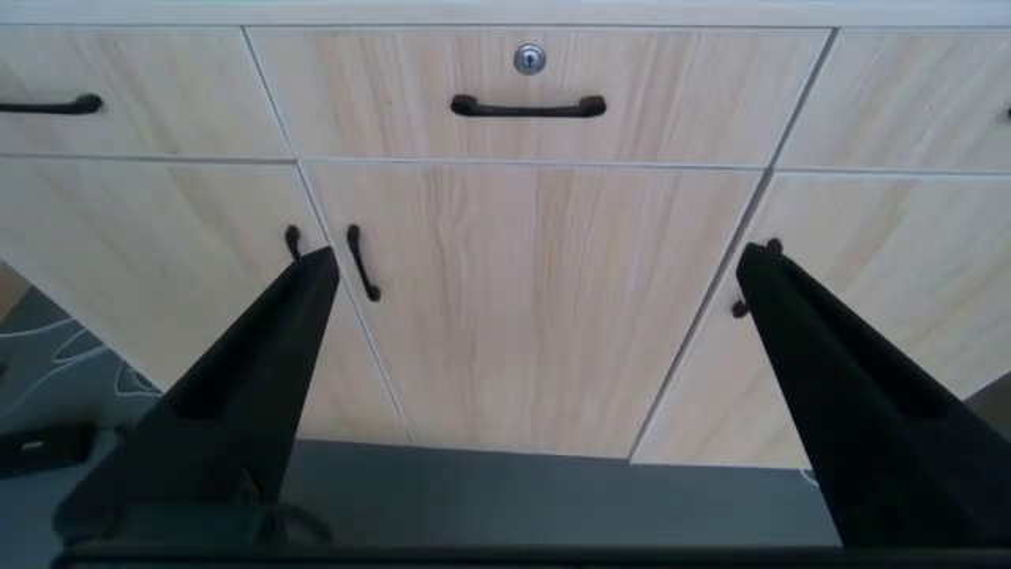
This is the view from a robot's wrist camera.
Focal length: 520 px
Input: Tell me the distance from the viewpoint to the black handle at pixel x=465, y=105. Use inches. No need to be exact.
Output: About 16 inches.
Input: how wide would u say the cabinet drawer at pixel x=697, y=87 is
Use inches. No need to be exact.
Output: About 4 inches.
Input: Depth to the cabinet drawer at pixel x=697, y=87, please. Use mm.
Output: About 390 millimetres.
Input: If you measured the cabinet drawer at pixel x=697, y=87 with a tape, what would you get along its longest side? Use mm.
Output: About 406 millimetres.
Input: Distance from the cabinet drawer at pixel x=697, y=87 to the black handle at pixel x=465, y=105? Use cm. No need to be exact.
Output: About 18 centimetres.
